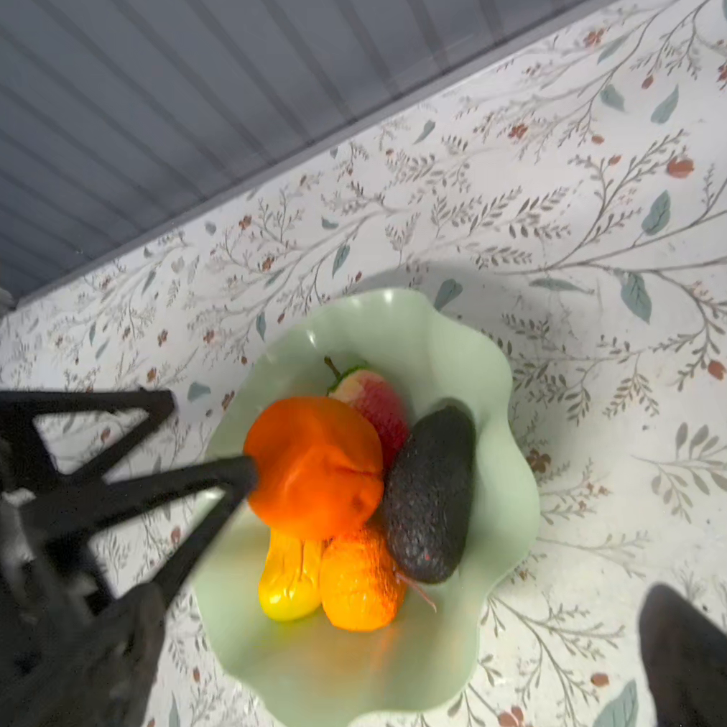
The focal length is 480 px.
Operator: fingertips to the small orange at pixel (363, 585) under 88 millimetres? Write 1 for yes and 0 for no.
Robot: 0
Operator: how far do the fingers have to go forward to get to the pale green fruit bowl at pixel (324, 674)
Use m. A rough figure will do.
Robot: 0.09
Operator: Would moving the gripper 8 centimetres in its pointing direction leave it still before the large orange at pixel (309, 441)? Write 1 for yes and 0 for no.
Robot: 1
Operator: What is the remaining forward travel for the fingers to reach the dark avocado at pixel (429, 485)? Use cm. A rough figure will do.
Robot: 14
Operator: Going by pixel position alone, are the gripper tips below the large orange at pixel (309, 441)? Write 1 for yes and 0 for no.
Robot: 1
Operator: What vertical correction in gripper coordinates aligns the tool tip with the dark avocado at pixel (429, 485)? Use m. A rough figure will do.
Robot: down 0.10
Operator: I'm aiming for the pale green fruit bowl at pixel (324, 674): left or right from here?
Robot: left
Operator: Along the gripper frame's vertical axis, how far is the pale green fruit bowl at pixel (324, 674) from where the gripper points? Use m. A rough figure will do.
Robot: down 0.17
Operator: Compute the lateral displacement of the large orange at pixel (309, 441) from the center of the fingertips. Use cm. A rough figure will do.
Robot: left 4
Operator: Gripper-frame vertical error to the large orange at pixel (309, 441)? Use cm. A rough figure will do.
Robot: down 6
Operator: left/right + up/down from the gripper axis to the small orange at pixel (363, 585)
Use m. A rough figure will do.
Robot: left 0.02 / down 0.14
